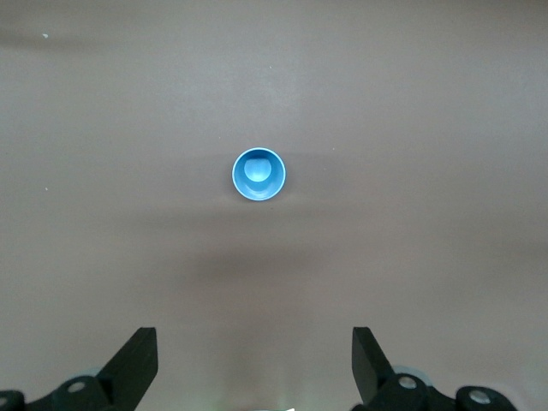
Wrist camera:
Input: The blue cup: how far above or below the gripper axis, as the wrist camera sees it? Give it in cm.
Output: up 9.5
